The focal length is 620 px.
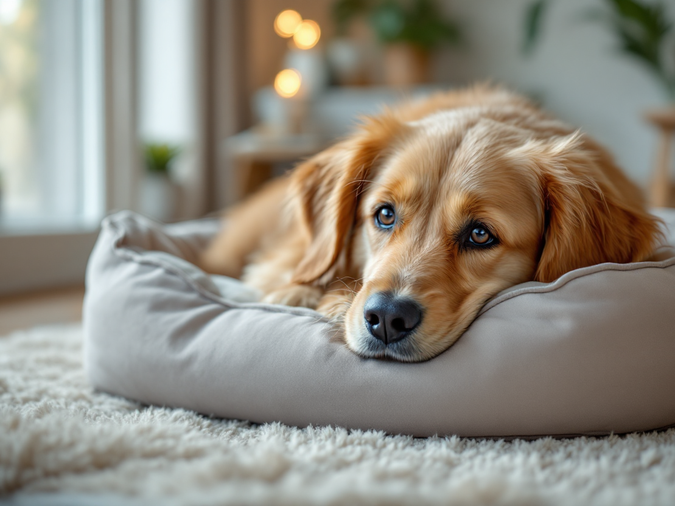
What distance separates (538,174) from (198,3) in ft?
13.3

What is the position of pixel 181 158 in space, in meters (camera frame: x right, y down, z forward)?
(-1.28, -0.77, 5.10)

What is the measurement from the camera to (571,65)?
531 cm

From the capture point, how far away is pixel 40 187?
3933 millimetres

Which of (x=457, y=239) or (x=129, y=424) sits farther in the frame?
(x=457, y=239)

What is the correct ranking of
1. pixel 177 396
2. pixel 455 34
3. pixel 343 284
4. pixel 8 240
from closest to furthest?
pixel 177 396, pixel 343 284, pixel 8 240, pixel 455 34

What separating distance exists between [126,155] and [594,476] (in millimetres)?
3694

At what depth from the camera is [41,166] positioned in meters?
3.92

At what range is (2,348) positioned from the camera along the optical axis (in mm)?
1975

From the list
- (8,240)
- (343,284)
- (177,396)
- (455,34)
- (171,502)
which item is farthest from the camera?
(455,34)

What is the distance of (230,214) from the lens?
9.07ft

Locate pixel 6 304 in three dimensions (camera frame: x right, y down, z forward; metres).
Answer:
(-1.57, 0.24, 2.98)

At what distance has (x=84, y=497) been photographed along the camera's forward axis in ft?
3.06

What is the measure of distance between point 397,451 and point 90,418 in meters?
0.68

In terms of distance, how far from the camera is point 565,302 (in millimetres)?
1263

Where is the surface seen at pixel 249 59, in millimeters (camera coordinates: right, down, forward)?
(-761, -1673, 5375)

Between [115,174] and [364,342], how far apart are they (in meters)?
3.22

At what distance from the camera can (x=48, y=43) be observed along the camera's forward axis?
383 cm

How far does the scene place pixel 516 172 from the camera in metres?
1.53

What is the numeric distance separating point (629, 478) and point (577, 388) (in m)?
0.20

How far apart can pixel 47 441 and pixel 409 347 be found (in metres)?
0.69

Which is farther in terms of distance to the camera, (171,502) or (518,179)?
(518,179)

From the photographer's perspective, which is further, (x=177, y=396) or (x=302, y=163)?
(x=302, y=163)
